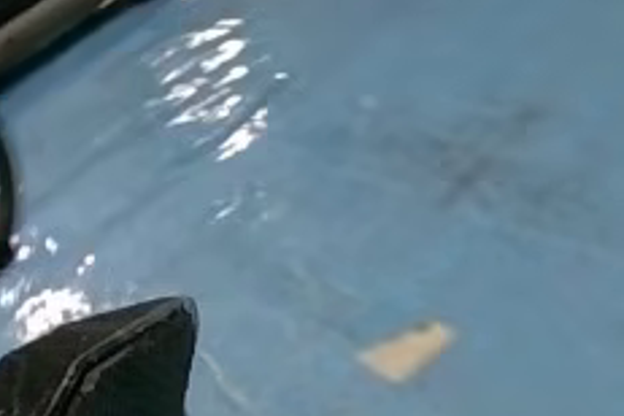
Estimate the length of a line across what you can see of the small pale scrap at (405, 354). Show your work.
Real size ≈ 3.0 cm
Endpoints: (372, 371), (454, 330)
Size in pixels = sqrt((454 - 372)^2 + (371 - 330)^2) = 92 px
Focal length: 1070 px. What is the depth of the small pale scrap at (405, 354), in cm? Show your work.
Depth = focal length * real size / size in pixels = 1070 * 3.0 / 92 = 34.9 cm
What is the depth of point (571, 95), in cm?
41.1
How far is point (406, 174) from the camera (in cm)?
43.1
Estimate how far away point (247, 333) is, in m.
0.401
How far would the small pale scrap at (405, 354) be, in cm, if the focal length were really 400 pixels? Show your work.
Depth = focal length * real size / size in pixels = 400 * 3.0 / 92 = 13.0 cm
